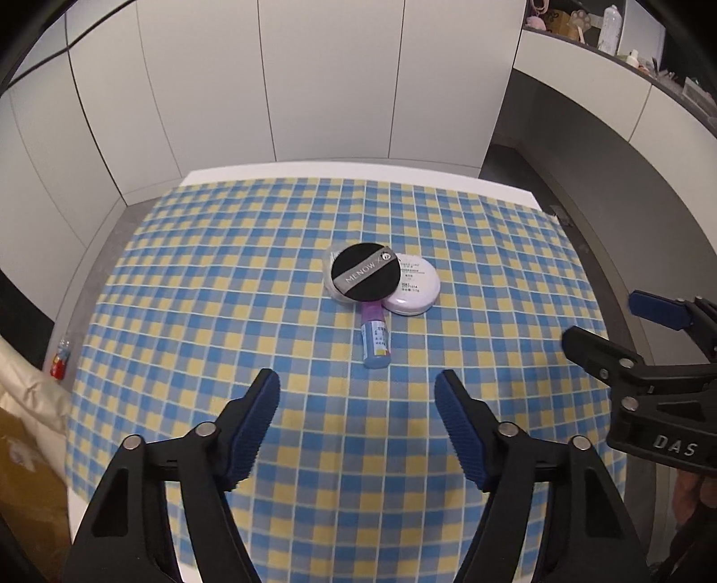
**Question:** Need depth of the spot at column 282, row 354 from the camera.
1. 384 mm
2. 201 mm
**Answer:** 2.

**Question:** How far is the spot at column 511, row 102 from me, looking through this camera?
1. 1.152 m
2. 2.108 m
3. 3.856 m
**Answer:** 1.

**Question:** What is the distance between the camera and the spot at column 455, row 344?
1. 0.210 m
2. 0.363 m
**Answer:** 1.

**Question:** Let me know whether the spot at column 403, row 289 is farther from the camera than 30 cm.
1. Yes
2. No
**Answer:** 2.

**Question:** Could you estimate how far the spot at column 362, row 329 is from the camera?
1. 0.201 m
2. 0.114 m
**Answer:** 1.

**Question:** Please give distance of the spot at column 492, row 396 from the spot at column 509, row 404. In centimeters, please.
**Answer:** 1.8 cm

